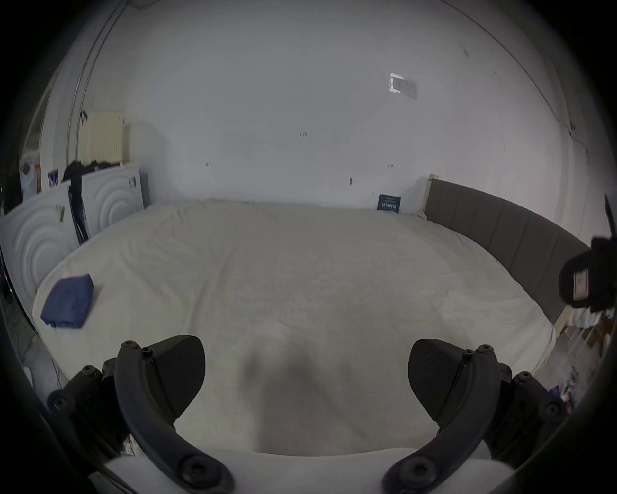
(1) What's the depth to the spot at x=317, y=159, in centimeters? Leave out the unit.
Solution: 110
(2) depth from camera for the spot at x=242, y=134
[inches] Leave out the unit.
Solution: 39
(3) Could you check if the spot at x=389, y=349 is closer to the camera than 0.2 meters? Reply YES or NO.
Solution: NO.
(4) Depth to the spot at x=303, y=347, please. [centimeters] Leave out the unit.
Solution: 27
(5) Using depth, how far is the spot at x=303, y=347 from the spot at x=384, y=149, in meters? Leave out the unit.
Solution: 1.27
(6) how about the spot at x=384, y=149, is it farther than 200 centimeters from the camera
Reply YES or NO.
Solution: NO.
